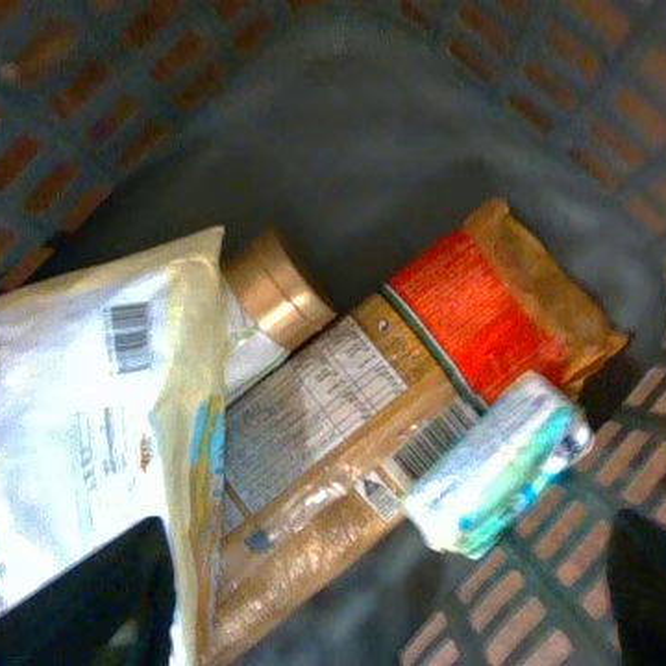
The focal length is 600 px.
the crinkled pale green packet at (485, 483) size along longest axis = 3.0 inches
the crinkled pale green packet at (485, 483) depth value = 8.8 inches
